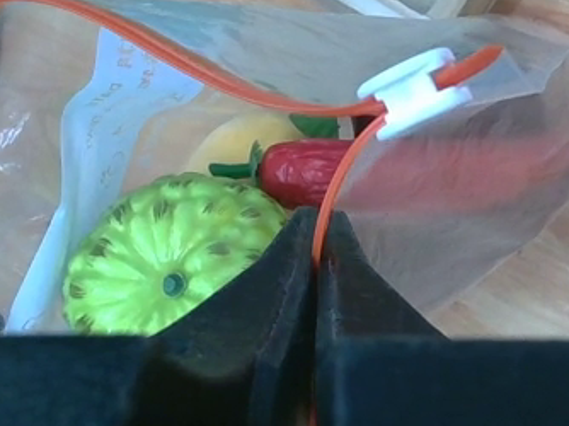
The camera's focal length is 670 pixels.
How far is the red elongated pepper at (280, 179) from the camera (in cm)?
21.2
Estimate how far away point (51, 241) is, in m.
0.204
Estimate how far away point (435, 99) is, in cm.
14.5
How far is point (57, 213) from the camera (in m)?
0.202
